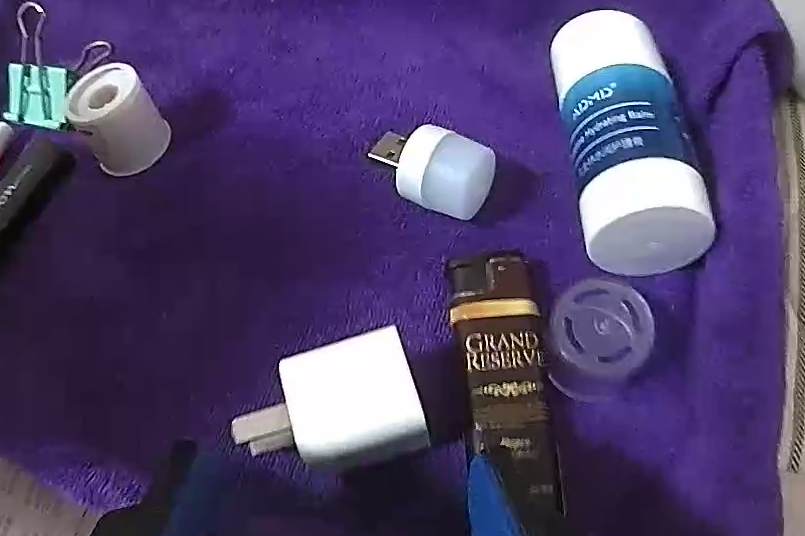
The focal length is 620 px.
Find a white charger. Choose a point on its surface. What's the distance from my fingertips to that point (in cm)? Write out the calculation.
Where the fingertips would meet: at (346, 471), depth ≈ 12.9 cm
White charger: at (353, 408), depth ≈ 13.2 cm
Forward = object depth - fingertip depth = 13.2 - 12.9 = 0.3 cm
Right of the fingertips ≈ 0.1 cm
Down from the fingertips ≈ -1.4 cm
Straight-line distance = sqrt(forward^2 + right^2 + down^2) = sqrt(0.3^2 + 0.1^2 + (-1.4)^2) = 1.4 cm
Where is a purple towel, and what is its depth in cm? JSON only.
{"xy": [141, 318], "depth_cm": 18.4}
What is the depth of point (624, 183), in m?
0.14
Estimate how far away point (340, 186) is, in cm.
19.0
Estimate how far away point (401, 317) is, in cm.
16.8
